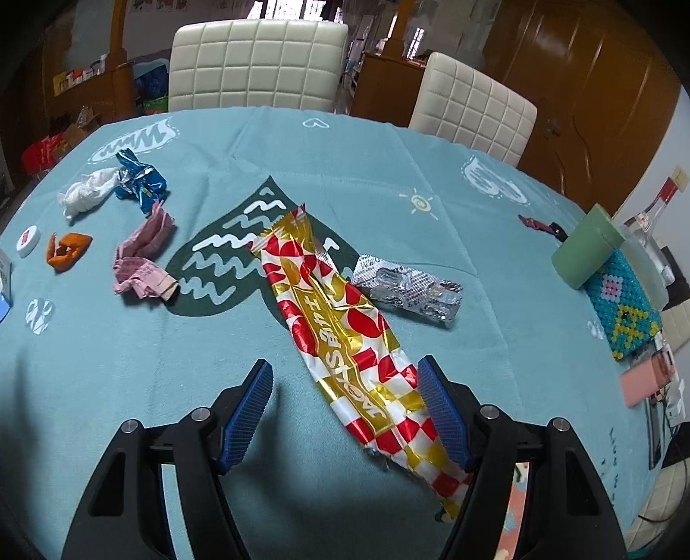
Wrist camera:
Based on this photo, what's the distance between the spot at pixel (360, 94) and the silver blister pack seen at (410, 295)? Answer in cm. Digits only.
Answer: 187.6
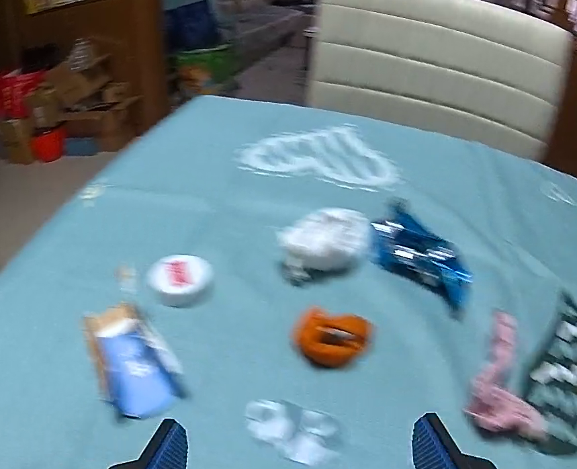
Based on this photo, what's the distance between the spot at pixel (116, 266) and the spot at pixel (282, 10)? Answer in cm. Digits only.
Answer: 485.9
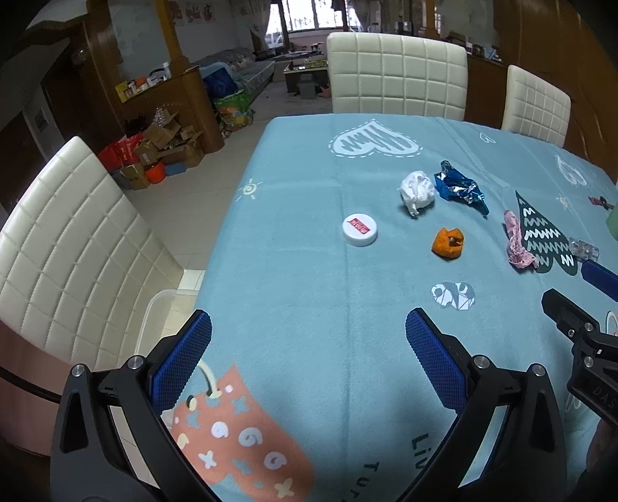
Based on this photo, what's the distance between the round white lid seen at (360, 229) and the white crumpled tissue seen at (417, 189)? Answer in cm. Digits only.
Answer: 9.0
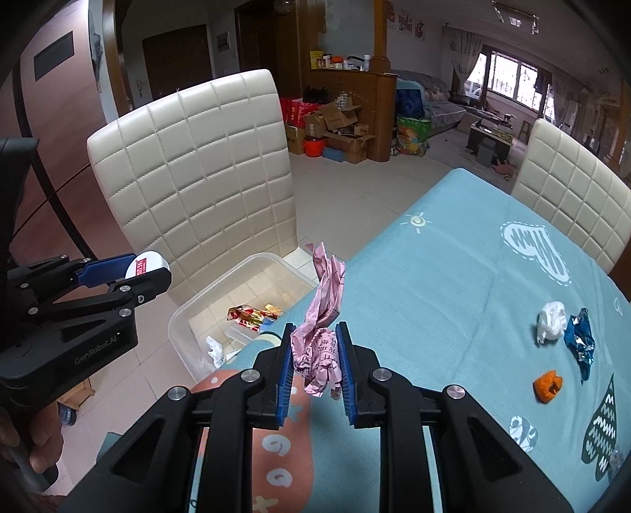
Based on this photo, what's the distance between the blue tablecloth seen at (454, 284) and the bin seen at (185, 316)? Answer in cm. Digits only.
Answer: 44.6
